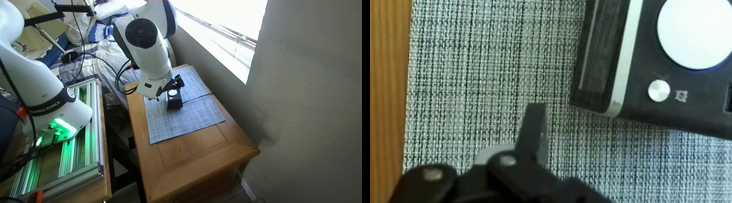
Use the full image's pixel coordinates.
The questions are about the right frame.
Guess how far the black boxy digital clock at x=671, y=27 is from the lens. [millimetres] Answer: About 194 millimetres from the camera.
Measure the black boxy digital clock at x=671, y=27 to the surface at x=529, y=18, straight line. [millimetres] Answer: It comes to 99 millimetres.
Camera distance of the surface at x=591, y=21? [millimetres] Answer: It's roughly 245 millimetres from the lens.
i need the depth for the surface at x=488, y=136
[millimetres] Answer: Close to 264 millimetres.
In this picture, how far from the camera is the surface at x=529, y=18? [millimetres] Answer: The camera is 261 millimetres from the surface at x=529, y=18.
